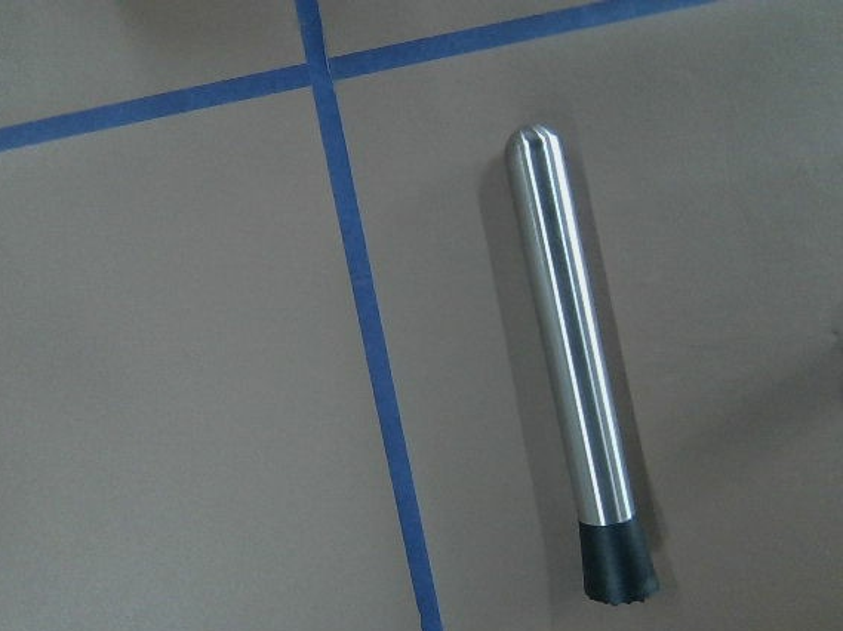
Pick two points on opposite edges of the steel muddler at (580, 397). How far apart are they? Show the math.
Actual size ≈ 20.8 cm
Edges: (523, 130), (625, 603)
Size in the image = √((625 − 523)² + (603 − 130)²) = 484 px
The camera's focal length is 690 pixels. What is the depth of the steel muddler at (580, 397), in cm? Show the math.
Distance from the camera = focal length × actual size ÷ size in the image = 690 × 20.8 ÷ 484 = 29.7 cm
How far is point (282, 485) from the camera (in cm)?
31.7
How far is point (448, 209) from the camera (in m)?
0.305
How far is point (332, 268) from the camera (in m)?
0.308
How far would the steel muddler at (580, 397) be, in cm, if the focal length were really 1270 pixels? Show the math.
Distance from the camera = focal length × actual size ÷ size in the image = 1270 × 20.8 ÷ 484 = 54.6 cm
